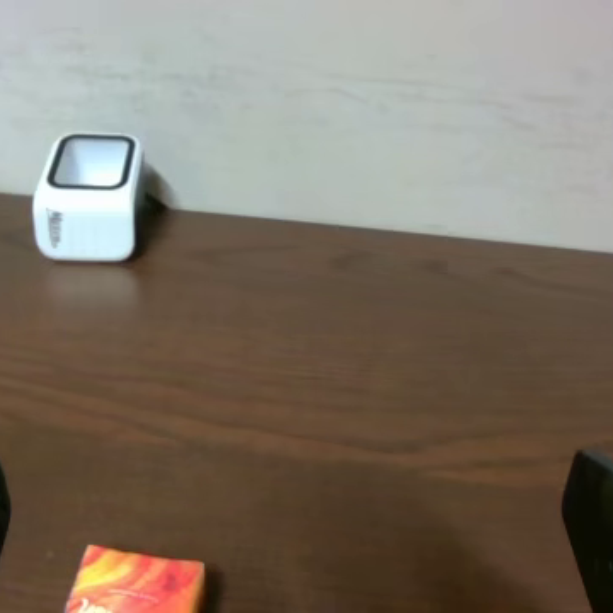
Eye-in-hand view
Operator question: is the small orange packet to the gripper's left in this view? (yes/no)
yes
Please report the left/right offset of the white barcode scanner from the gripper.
17.1 cm to the left.
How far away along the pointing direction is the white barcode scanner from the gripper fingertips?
Approximately 41.4 cm.
